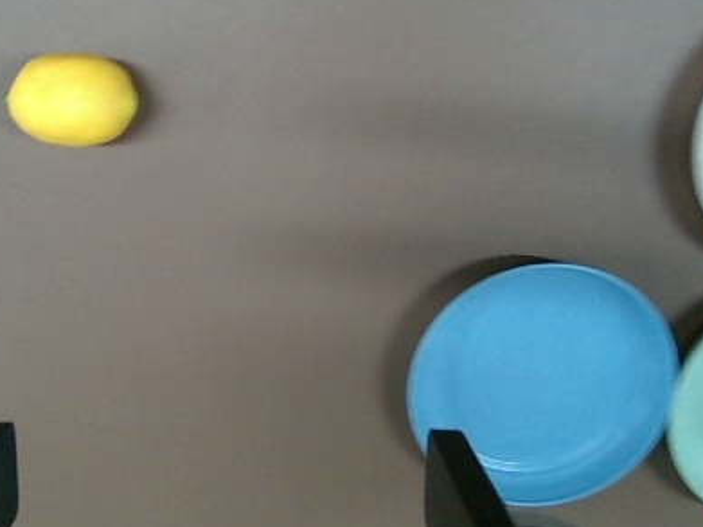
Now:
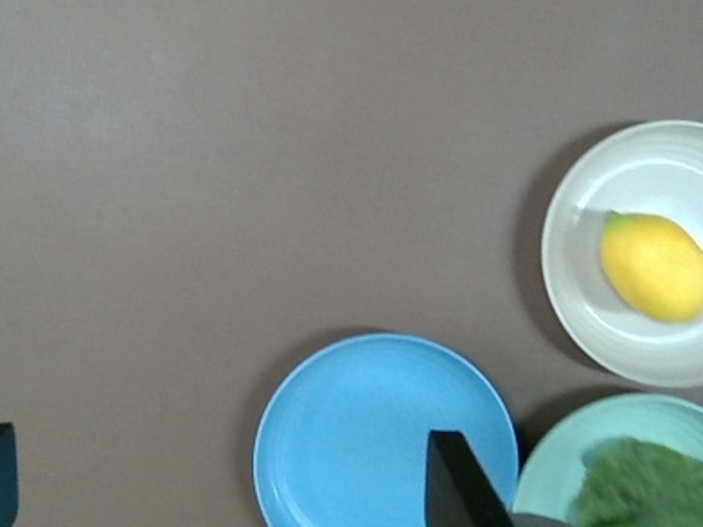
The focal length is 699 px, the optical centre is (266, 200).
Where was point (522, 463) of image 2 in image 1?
[678, 367]
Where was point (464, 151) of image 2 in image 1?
[599, 57]
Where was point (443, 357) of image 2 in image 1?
[592, 278]
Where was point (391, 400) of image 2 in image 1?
[540, 326]
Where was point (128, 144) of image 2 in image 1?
[229, 106]
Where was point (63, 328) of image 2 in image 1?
[195, 305]
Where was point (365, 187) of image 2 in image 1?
[493, 113]
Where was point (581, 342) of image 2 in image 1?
out of view
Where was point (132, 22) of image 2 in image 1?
out of view
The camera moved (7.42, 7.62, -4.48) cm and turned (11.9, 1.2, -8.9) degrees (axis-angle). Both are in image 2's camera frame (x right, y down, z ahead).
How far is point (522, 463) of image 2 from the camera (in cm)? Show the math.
Match in image 1: (678, 367)
Lens distortion: small
Corrected for the turn = (678, 367) rotated by (-11.9, -1.2, 8.9) degrees = (648, 595)
Disparity in y = 595 - 463 = 132 px
Pixels from centre = 595 - 200 = 395 px
Depth = (focal length * move down - pixels from centre * move ahead) / disparity = (699 * 7.62 - 395 * (-4.48)) / 132 = (5326.38 - (-1769.6)) / 132 = 7095.98 / 132 = 53.8 cm
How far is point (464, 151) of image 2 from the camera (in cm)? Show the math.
Match in image 1: (599, 57)
Lens distortion: small
Corrected for the turn = (599, 57) rotated by (-11.9, -1.2, 8.9) degrees = (584, 255)
Disparity in x = 584 - 464 = 120 px
Pixels from centre = 584 - 266 = 318 px
Depth = (focal length * move right - pixels from centre * move ahead) / disparity = (699 * 7.42 - 318 * (-4.48)) / 120 = (5186.58 - (-1424.64)) / 120 = 6611.22 / 120 = 55.1 cm
